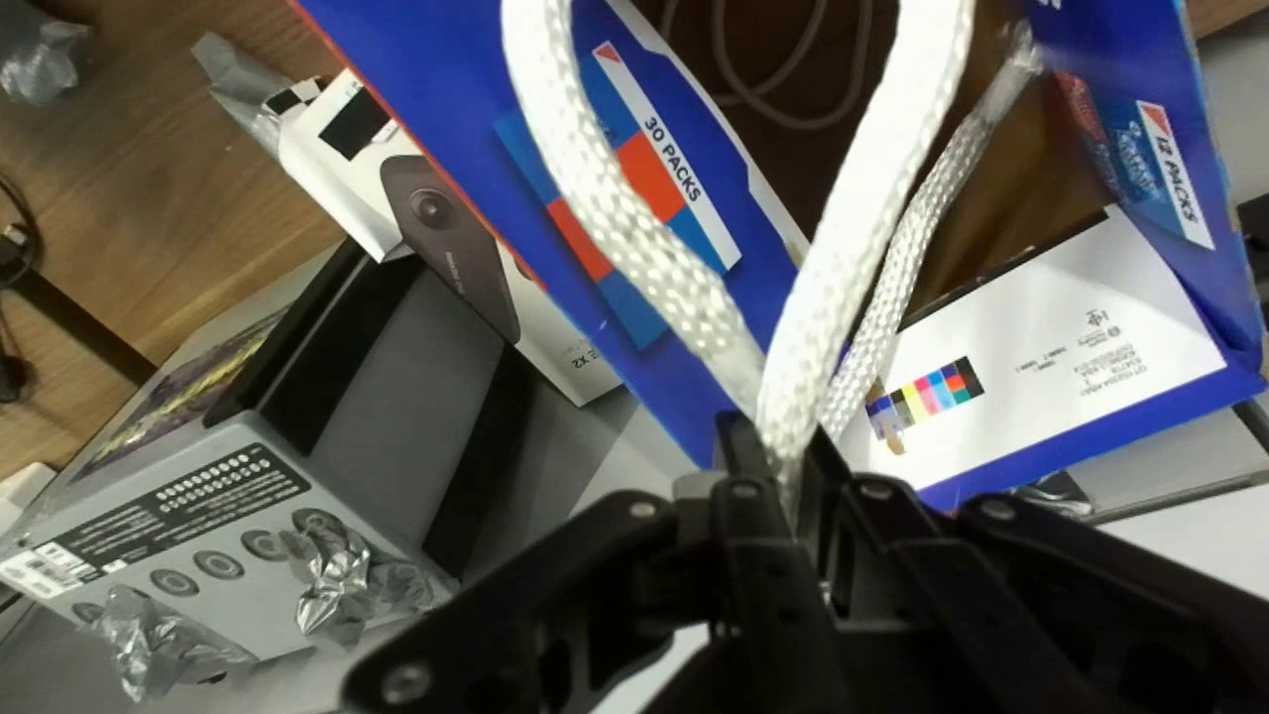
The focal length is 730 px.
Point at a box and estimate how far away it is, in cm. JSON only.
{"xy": [350, 157], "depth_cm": 37.5}
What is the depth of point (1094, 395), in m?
0.24
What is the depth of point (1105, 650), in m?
0.10
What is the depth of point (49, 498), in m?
0.39
